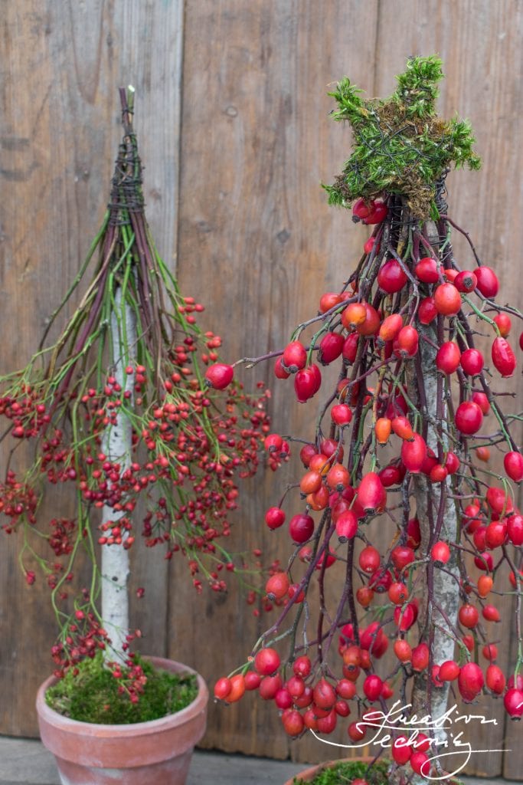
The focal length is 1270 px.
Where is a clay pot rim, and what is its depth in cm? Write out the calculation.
Position in the image: (127, 725)
Edges: (44, 719), (207, 697)
Span in the image = √((207 - 44)² + (719 - 697)²) = 164 px
Real span ≈ 12.3 cm
Distance = focal length · real span / span in the image = 1270 · 12.3 / 164 = 95.2 cm
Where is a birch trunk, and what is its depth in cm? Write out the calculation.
Position in the image: (433, 530)
Edges: (433, 224), (440, 747)
Span in the image = √((440 - 433)² + (747 - 224)²) = 523 px
Real span ≈ 32.0 cm
Distance = focal length · real span / span in the image = 1270 · 32.0 / 523 = 77.7 cm
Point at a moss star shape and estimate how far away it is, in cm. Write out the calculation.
Position in the image: (400, 141)
Edges: (372, 198), (439, 60)
Span in the image = √((439 - 372)² + (198 - 60)²) = 153 px
Real span ≈ 8.9 cm
Distance = focal length · real span / span in the image = 1270 · 8.9 / 153 = 73.9 cm
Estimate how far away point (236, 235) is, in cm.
106.1
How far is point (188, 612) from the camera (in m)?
1.104
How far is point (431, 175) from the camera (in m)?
0.737
